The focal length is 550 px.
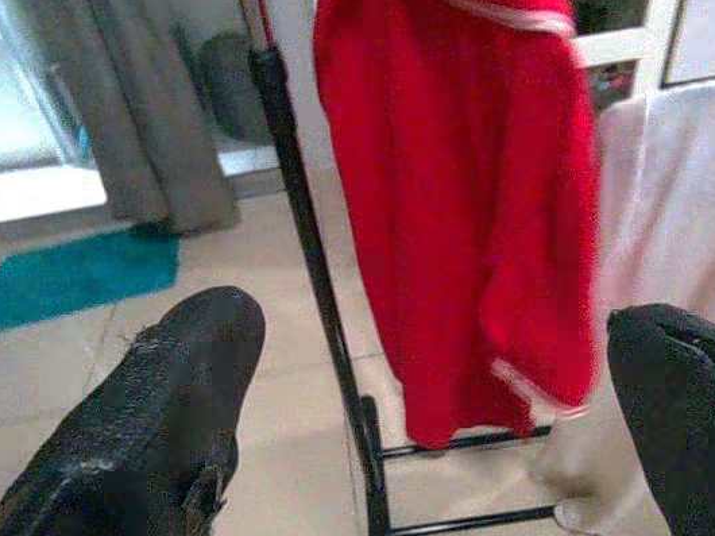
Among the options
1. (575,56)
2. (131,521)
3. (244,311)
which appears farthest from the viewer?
(575,56)

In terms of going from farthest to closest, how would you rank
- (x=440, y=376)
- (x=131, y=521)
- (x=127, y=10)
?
(x=127, y=10) > (x=440, y=376) > (x=131, y=521)

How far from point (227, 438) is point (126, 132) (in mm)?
1310

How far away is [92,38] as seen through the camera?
1145mm

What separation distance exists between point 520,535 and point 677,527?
842 mm

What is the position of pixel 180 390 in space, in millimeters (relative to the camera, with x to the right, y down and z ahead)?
(-22, 15, 70)

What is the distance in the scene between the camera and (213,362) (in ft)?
0.26

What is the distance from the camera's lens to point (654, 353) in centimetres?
8.2

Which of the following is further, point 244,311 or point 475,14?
point 475,14

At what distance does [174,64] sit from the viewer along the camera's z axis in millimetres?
1222

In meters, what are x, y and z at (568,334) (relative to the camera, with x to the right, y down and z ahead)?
(0.151, 0.047, 0.386)

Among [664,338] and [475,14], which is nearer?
[664,338]

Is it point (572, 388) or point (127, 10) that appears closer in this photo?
point (572, 388)

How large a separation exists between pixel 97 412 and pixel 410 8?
0.38 m

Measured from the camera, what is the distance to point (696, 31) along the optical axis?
3.509 feet

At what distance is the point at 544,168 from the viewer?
13.72 inches

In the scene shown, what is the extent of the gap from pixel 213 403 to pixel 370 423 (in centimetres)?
91.2

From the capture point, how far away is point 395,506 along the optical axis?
2.882ft

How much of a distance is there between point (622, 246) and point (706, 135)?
0.09m

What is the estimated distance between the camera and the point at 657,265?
0.39 meters

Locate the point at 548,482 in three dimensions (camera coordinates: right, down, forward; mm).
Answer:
(303, 340, 855)

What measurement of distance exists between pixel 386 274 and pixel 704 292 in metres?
0.28

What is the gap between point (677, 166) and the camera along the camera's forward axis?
1.176 ft
